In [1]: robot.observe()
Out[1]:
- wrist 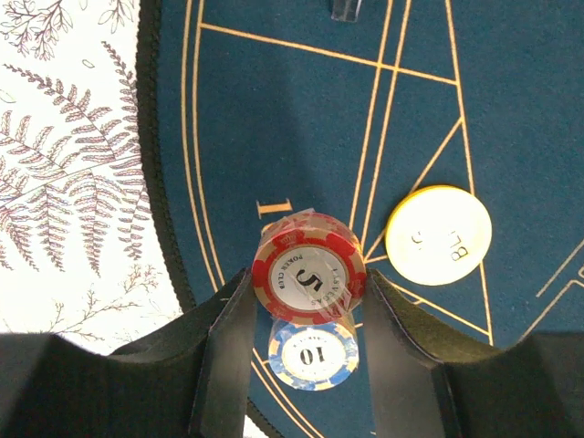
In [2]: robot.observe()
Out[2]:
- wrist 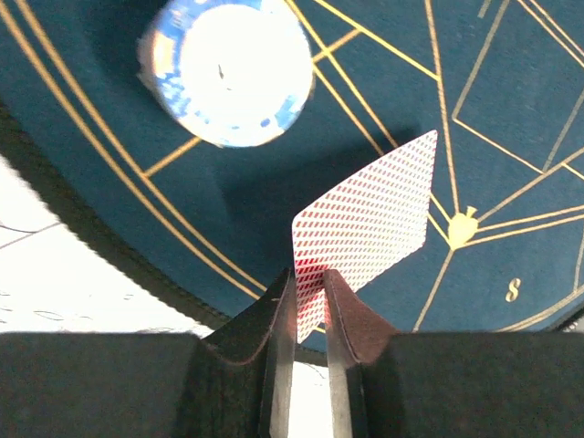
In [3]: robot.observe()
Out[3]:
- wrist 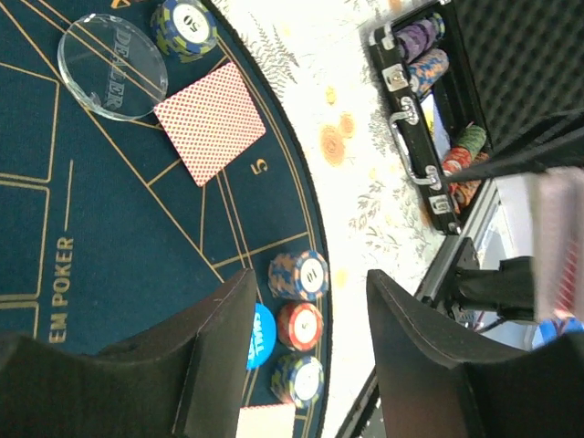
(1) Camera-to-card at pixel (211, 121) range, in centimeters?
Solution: 30.2 centimetres
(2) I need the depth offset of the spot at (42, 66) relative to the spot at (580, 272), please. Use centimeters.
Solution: 7.7 centimetres
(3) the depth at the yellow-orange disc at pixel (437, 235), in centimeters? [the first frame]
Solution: 18.1 centimetres
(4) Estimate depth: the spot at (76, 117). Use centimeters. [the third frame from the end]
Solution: 17.8 centimetres
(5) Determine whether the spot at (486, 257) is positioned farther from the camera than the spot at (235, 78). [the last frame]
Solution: yes
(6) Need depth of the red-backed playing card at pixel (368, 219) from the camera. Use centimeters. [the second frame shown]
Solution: 15.4 centimetres
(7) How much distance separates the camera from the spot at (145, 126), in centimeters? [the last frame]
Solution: 26.9 centimetres
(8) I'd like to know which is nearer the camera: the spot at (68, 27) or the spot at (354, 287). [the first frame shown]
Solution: the spot at (354, 287)
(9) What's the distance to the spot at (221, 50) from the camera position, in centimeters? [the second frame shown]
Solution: 9.6 centimetres
